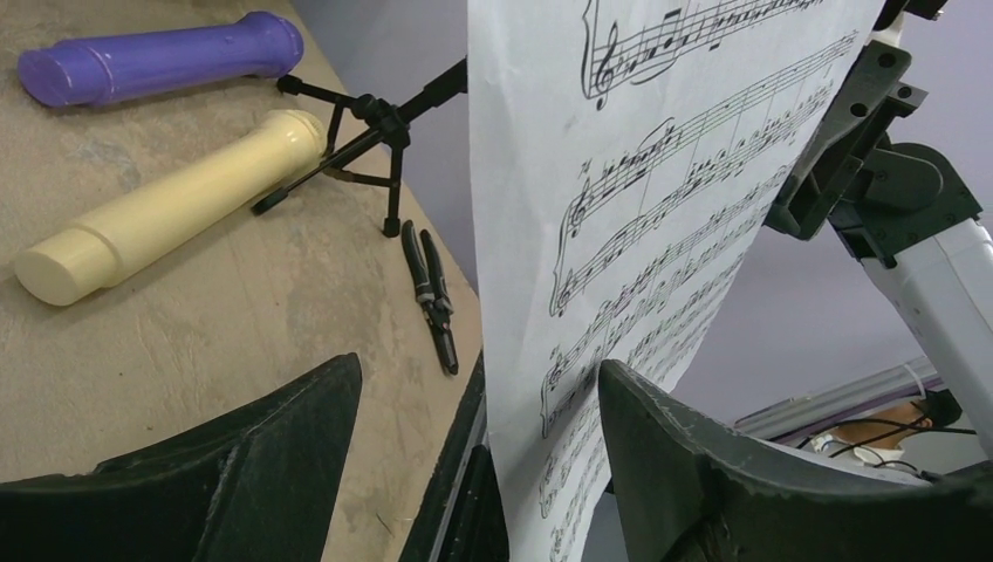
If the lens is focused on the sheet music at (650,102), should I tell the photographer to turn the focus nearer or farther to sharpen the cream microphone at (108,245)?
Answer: Farther.
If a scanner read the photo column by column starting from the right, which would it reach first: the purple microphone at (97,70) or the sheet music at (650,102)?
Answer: The sheet music.
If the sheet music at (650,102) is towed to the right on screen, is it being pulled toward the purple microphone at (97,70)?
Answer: No.
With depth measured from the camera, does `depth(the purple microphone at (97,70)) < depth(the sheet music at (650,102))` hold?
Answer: No.
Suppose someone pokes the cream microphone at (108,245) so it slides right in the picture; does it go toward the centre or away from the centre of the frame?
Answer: Toward the centre.
